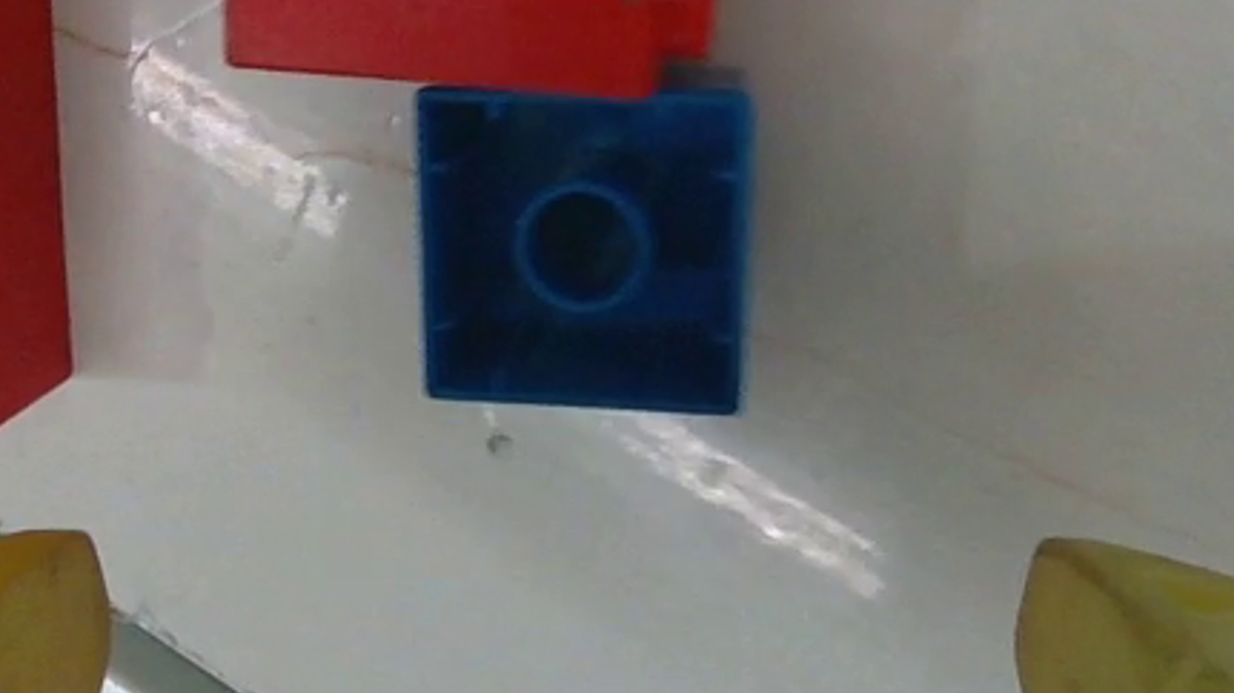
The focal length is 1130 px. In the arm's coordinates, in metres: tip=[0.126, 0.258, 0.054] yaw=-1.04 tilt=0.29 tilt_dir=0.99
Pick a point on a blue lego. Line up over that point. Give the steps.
Blue lego: at (585, 219)
Going straight down, the gripper lands at: (611, 400)
Offset right in the image ≈ -0.001 m
Offset up in the image ≈ 0.026 m
Image right, in the arm's axes = (cos(yaw), sin(yaw)) = (cos(-1.04), sin(-1.04)) = (0.506, -0.862)
Image up, in the arm's axes = (-sin(yaw), cos(yaw)) = (0.862, 0.506)
Move = offset right × image right + offset up × image up = -0.001 × (0.506, -0.862) + 0.026 × (0.862, 0.506) = (0.022, 0.014) m
New position = tip + move = (0.126, 0.258) + (0.022, 0.014) = (0.148, 0.272) m
Distance to move = √(0.022² + 0.014²) = 0.026 m
Lined up already (within 0.02 m)? 0.026 ≥ 0.02, so no
